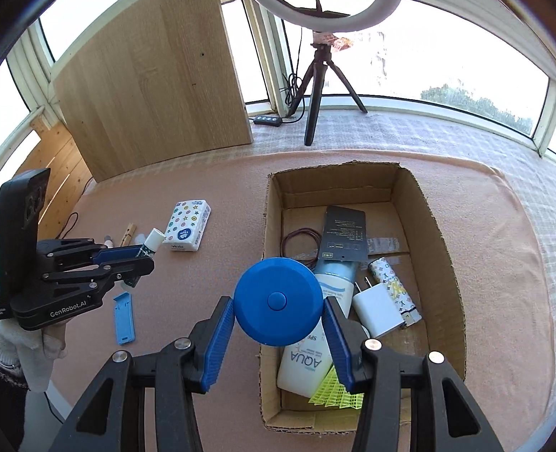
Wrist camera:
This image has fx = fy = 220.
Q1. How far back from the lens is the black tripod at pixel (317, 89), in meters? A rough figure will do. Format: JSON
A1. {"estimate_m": 0.33}

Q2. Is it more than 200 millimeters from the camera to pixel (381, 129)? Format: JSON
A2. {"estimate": true}

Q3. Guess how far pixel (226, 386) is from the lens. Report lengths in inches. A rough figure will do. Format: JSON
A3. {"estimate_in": 7}

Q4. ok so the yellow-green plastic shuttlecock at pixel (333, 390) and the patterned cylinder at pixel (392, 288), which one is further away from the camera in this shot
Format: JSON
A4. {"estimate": "patterned cylinder"}

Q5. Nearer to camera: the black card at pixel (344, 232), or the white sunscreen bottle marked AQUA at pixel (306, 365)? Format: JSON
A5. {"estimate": "white sunscreen bottle marked AQUA"}

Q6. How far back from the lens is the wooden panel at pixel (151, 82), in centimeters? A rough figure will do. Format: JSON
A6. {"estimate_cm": 33}

